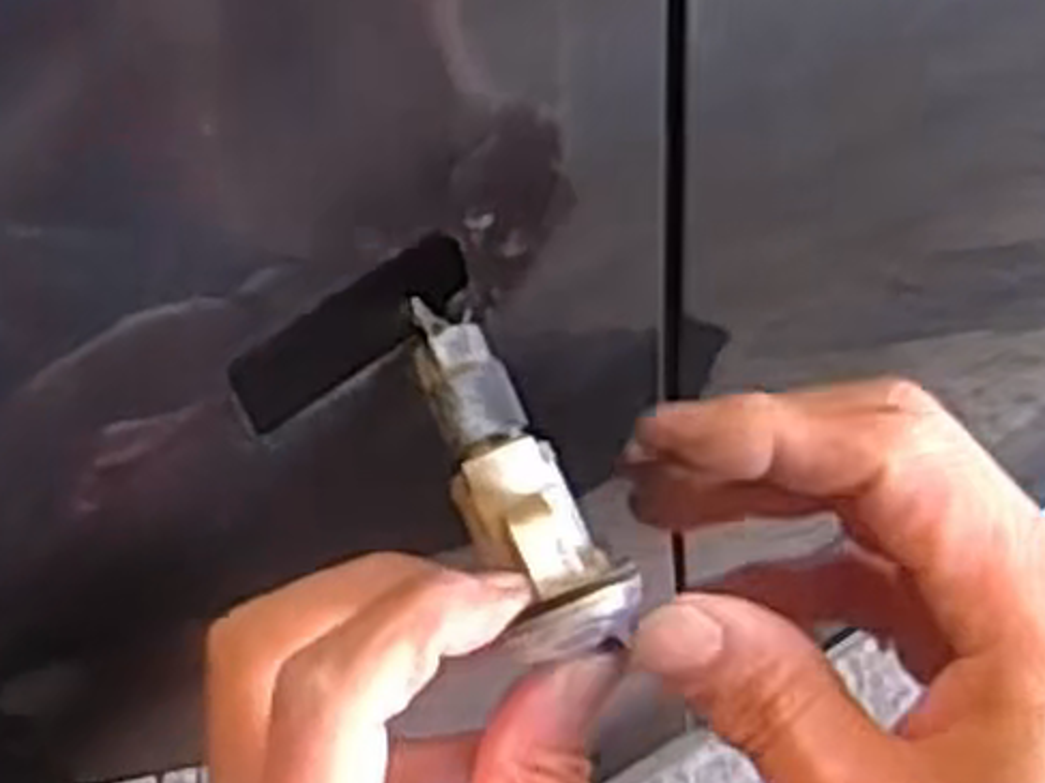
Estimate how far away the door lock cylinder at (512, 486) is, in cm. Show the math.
Edge pixels: (425, 304), (561, 660)
Physical size ≈ 7.8 cm
Size in pixels = √((561 - 425)² + (660 - 304)²) = 381 px
Focal length ≈ 1650 px
Depth = focal length · physical size / size in pixels = 1650 · 7.8 / 381 = 33.8 cm
